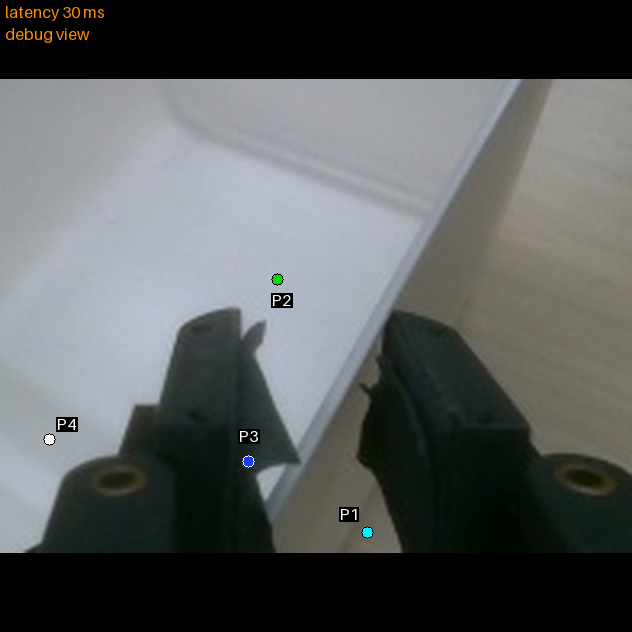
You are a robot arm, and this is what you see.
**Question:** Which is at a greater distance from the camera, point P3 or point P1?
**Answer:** point P1

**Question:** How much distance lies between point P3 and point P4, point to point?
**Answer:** 0.181 m

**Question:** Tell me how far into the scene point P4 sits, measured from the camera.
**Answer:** 0.239 m

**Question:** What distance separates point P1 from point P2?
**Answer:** 0.103 m

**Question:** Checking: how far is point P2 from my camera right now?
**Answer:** 0.278 m

